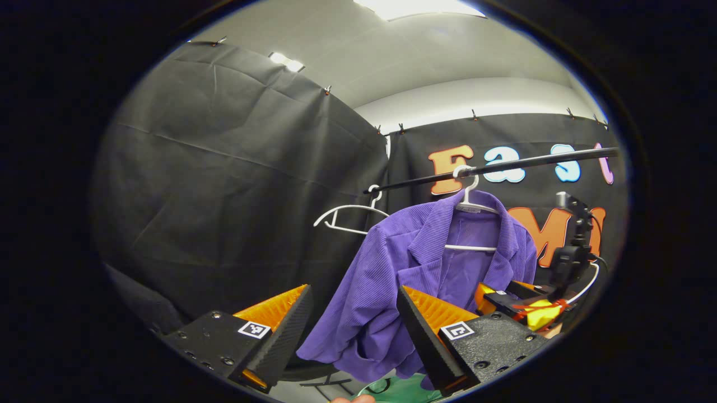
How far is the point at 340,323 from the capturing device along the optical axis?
32.2 cm

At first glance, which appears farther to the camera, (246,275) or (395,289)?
(246,275)

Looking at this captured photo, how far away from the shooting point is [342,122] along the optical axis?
0.94 m

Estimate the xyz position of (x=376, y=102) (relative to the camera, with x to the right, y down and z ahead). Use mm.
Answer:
(303, -1793, 2357)

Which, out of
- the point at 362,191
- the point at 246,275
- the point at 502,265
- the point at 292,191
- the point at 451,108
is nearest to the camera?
the point at 502,265

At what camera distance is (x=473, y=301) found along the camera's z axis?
0.28m

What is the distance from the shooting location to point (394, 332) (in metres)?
0.30

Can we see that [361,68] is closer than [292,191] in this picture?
No

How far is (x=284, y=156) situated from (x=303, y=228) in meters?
0.34

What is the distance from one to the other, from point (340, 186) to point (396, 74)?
2038 mm

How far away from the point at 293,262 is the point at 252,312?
644 millimetres

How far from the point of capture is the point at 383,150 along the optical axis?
1.29 m

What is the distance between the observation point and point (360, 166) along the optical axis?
3.439 feet

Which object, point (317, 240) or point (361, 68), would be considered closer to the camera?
point (317, 240)

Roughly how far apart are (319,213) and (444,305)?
727mm

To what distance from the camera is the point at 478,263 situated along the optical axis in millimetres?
318

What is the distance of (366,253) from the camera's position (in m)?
0.35

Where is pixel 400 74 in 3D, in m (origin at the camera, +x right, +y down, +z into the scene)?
(0.555, -1.877, 1.658)

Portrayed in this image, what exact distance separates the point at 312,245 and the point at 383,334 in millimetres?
536

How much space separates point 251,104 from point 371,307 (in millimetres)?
827

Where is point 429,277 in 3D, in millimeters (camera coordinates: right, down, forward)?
(139, 161, 300)

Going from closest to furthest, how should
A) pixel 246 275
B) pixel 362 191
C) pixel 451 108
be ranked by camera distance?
1. pixel 246 275
2. pixel 362 191
3. pixel 451 108

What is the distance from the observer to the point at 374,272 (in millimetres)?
311
